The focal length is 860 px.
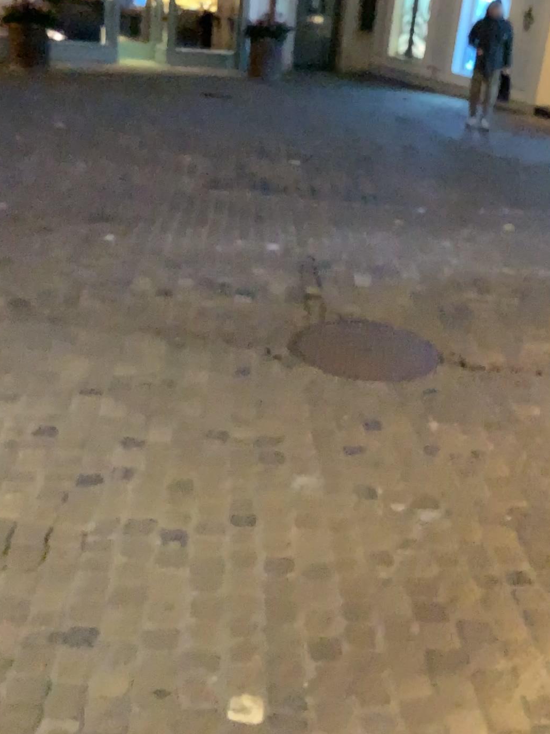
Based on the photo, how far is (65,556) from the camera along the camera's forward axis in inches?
95.7

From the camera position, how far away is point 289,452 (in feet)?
10.1

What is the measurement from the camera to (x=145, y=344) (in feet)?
12.7

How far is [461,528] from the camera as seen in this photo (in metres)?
2.73

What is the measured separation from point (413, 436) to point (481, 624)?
3.47ft

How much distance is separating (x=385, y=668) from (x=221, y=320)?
7.65 feet

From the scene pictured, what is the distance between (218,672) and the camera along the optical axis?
208 cm

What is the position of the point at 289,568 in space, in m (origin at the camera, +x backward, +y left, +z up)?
(-2.46, -0.04, -0.57)

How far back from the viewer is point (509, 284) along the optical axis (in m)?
4.84

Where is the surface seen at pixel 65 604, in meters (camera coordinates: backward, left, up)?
(-2.25, 0.53, -0.60)

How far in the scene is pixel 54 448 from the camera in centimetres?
296

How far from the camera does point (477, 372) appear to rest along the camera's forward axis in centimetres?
393

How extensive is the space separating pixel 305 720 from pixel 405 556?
2.39ft

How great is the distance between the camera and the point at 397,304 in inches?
178

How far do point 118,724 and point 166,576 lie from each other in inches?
20.2

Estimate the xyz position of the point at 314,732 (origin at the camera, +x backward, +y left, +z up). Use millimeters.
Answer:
(-1921, -86, -791)

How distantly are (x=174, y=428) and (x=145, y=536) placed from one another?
26.7 inches
